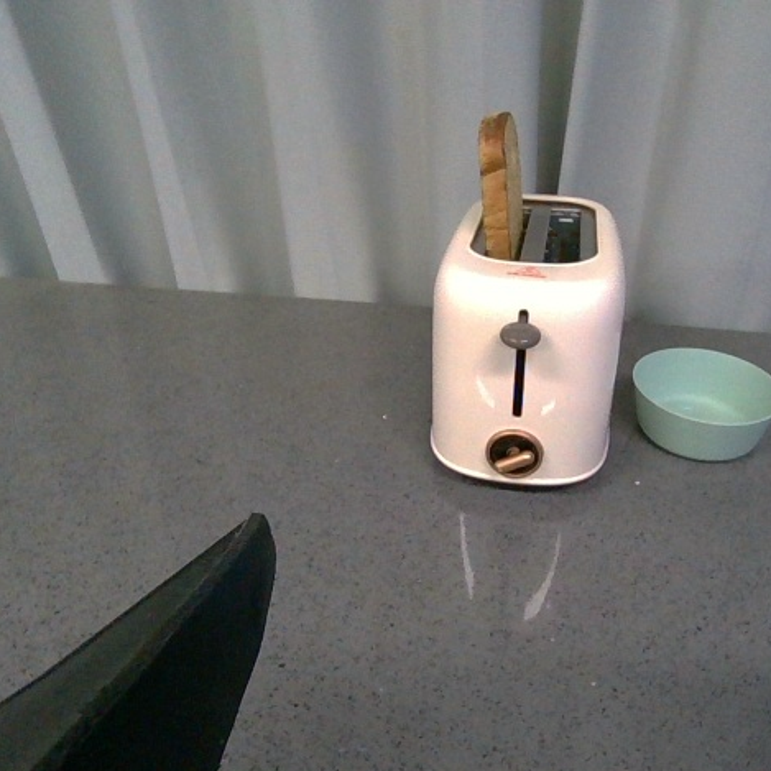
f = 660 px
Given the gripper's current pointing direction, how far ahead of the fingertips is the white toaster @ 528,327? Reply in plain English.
Looking down the gripper's axis, the fingertips are behind the white toaster @ 528,327 by 28.0 centimeters.
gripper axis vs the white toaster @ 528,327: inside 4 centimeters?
No
